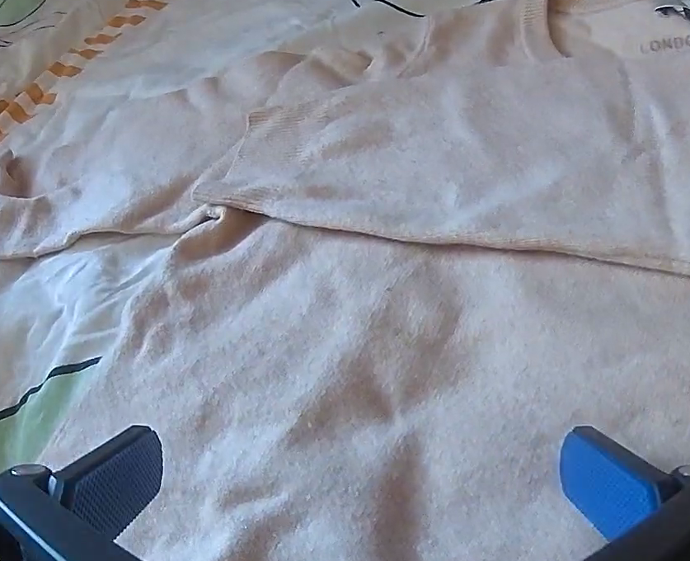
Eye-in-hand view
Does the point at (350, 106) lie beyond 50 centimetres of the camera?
No
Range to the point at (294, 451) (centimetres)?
The point at (294, 451) sits about 17.3 centimetres away.
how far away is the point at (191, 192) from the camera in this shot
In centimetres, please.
The point at (191, 192) sits about 29.9 centimetres away.
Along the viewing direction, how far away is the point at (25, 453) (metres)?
The depth is 0.226 metres.
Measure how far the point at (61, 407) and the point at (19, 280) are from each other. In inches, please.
Somewhere around 4.5 inches.
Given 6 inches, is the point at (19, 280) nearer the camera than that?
No
